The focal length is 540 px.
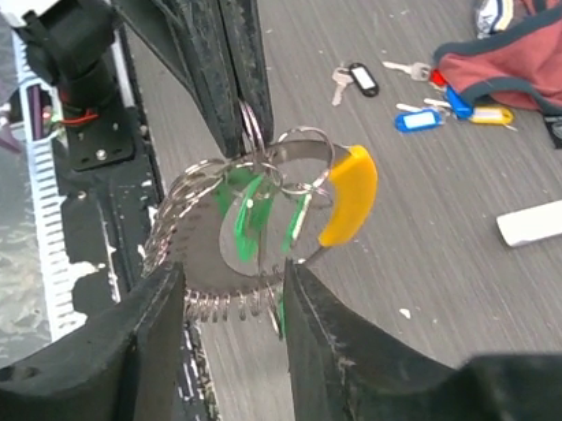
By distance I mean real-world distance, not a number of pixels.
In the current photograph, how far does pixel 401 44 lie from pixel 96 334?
0.615 m

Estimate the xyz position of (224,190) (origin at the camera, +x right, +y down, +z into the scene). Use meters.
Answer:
(-0.018, -0.006, 0.166)

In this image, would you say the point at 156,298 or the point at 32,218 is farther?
the point at 32,218

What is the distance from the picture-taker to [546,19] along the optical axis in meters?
0.570

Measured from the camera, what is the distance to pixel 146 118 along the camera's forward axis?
60.0cm

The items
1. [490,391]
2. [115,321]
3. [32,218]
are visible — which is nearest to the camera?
[490,391]

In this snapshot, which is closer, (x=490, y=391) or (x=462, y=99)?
(x=490, y=391)

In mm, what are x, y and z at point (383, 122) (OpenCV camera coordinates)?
(111, -96, 596)

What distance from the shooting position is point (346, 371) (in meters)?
0.075

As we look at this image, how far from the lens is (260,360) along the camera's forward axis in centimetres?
49.1

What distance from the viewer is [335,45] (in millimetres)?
640

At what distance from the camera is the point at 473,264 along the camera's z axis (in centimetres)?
53.0

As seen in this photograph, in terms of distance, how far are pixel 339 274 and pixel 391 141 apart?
16.1 cm

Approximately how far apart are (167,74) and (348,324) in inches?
22.55

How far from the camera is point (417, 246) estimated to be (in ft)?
1.764

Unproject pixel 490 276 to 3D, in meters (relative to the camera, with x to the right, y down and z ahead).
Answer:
(0.198, 0.063, 0.526)

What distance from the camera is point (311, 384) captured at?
99 millimetres

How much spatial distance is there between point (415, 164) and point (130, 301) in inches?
19.68

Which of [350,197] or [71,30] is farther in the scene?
[71,30]

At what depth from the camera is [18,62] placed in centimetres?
62.8

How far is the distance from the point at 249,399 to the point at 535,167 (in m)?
0.373

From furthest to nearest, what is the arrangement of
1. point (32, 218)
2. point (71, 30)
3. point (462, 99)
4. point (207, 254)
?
point (462, 99) > point (32, 218) > point (71, 30) > point (207, 254)

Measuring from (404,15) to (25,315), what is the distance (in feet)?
1.781
